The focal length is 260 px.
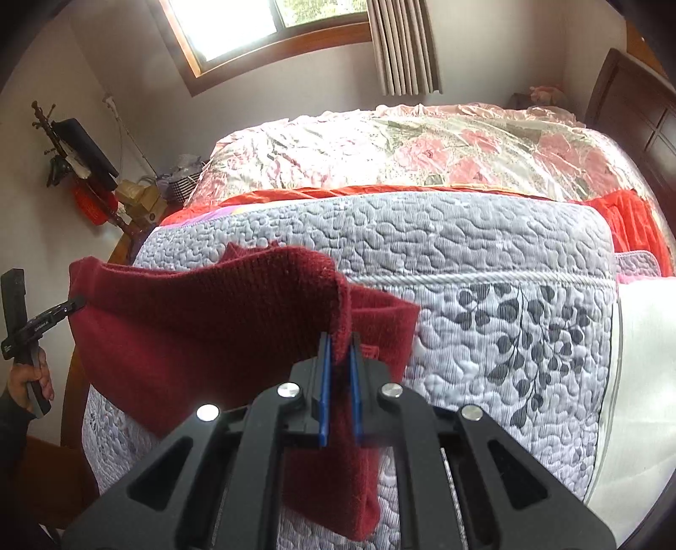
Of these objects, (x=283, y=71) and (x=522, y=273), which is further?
(x=283, y=71)

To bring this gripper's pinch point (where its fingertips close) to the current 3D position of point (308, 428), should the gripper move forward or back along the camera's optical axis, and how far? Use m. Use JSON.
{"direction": "back", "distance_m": 0.067}

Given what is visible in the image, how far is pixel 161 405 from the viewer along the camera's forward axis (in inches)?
6.42

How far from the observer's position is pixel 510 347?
0.230 m

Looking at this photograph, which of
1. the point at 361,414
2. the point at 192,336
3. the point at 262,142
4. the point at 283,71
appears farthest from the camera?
the point at 283,71

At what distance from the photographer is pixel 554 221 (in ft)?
0.838

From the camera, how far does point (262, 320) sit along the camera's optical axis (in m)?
0.152

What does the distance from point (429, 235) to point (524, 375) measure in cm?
20.6

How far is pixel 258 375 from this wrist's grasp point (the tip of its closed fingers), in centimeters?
7.6

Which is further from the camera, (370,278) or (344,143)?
(344,143)

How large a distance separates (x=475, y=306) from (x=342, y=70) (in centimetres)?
167.0

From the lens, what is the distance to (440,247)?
29.9 centimetres

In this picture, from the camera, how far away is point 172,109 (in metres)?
1.494

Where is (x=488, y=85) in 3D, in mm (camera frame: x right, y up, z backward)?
(932, 1204, -1086)

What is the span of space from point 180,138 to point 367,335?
96.64 inches

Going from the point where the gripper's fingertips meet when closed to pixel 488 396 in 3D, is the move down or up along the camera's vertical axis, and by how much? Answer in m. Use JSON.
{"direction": "down", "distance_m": 0.088}

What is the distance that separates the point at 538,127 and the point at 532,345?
969 mm

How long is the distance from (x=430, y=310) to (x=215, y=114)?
2.154 metres

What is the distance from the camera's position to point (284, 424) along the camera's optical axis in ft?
0.209

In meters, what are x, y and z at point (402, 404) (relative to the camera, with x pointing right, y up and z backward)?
(0.018, -0.036, -0.067)

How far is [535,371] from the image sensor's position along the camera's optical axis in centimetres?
21.8

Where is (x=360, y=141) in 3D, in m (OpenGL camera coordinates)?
(0.081, 0.530, -0.910)

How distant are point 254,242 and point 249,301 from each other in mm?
292

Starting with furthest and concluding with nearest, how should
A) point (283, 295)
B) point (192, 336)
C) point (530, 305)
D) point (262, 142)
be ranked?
1. point (262, 142)
2. point (530, 305)
3. point (192, 336)
4. point (283, 295)

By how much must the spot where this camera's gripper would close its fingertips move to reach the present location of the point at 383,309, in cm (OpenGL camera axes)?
(4.7, 0.3, -15.0)

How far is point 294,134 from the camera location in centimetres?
103.9

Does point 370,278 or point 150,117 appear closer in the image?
point 370,278
